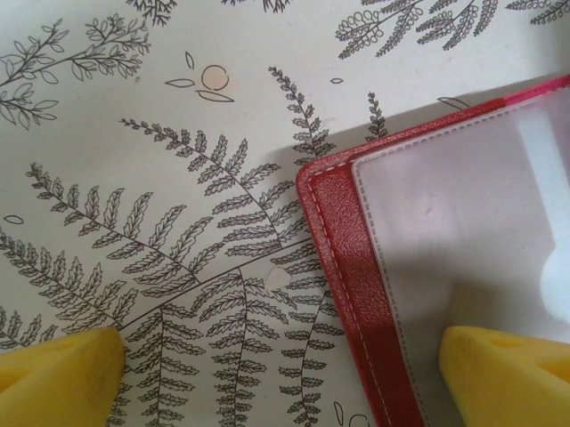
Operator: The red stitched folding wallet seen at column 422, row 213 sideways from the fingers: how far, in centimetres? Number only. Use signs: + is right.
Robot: +3.4
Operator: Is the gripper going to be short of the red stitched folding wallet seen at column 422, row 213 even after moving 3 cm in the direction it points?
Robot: No
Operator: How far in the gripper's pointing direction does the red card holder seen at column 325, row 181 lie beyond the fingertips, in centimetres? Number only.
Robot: 1.8
